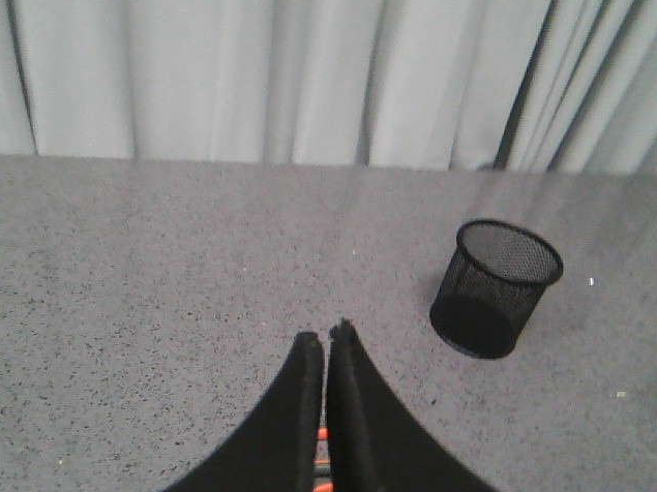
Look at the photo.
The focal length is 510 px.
3D dist pixel (628,321) to pixel (299,347) - 547 millimeters
pixel (145,448) depth from viewpoint - 343 millimeters
line length pixel (145,448) to pixel (498,47) - 645 millimeters
measured depth of pixel (448,339) - 466 millimeters
